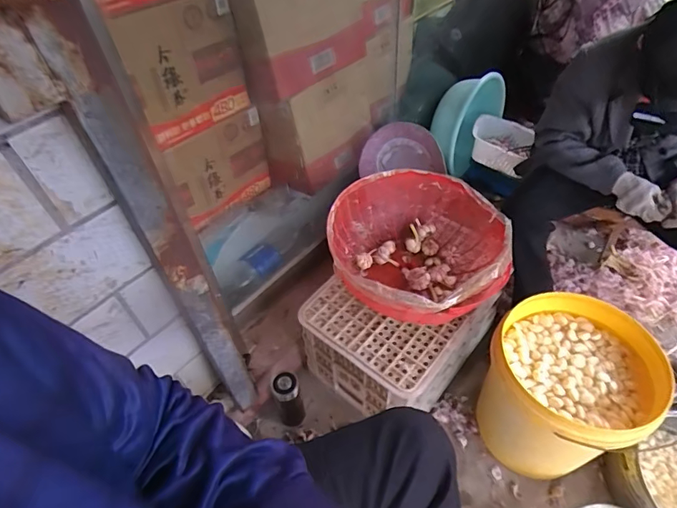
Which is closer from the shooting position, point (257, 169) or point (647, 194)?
point (647, 194)

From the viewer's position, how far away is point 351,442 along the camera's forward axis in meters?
0.670

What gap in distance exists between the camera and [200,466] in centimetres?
35.5

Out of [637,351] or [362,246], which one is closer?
[637,351]

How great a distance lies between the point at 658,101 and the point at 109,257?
47.49 inches

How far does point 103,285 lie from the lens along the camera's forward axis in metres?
0.697

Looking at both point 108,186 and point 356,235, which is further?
point 356,235

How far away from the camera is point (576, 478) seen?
3.908ft

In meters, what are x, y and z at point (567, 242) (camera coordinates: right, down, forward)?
(0.971, -0.047, 1.841)

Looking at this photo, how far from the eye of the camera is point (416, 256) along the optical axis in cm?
129.5

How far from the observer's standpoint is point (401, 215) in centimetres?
137.7

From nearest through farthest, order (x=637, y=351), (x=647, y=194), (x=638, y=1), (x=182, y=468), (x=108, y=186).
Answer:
1. (x=182, y=468)
2. (x=108, y=186)
3. (x=637, y=351)
4. (x=647, y=194)
5. (x=638, y=1)

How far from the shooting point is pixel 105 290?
0.705 meters

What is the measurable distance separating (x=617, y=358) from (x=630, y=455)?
0.916 ft

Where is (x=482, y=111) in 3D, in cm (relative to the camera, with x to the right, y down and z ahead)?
(65.9, -65.0, 198.2)

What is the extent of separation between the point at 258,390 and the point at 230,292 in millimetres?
338

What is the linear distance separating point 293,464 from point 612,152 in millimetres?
1404

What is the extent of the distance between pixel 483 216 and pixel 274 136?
74.3 cm

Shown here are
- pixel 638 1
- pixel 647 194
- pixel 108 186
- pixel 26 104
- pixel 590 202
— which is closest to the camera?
pixel 26 104

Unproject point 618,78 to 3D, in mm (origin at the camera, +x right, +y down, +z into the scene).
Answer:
(754, -473, 1166)

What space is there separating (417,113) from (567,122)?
0.722 metres

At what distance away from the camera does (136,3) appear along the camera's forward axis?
1.067 metres

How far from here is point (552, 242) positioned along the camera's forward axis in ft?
6.089
